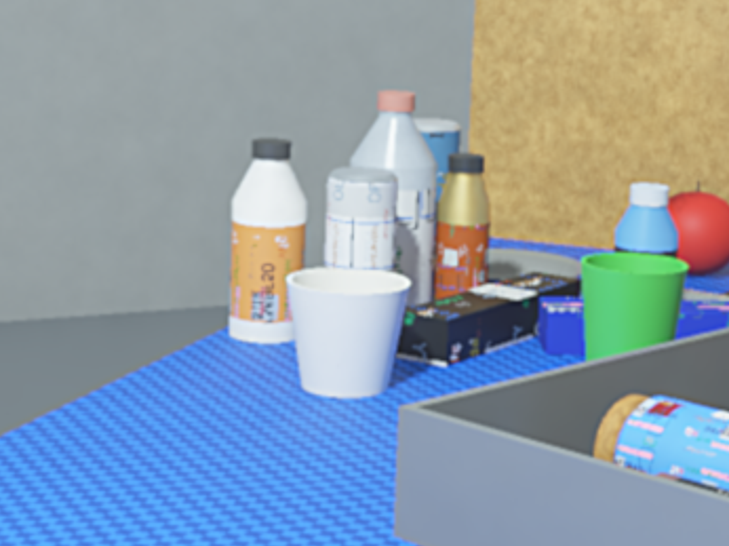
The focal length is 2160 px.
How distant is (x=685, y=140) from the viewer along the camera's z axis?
2.191 meters

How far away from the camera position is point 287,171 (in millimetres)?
1648

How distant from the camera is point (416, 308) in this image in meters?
1.620

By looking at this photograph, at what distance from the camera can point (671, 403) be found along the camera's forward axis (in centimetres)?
124.5

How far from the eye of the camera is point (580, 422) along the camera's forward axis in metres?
1.310

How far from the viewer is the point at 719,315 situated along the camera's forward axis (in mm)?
1646

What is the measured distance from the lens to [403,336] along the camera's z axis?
1615mm

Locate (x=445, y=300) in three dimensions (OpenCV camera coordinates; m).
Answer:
(0.062, 0.021, 1.653)

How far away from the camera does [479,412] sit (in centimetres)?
123.9

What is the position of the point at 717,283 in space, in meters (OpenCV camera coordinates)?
(0.318, 0.010, 1.934)

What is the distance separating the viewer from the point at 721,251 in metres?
1.930
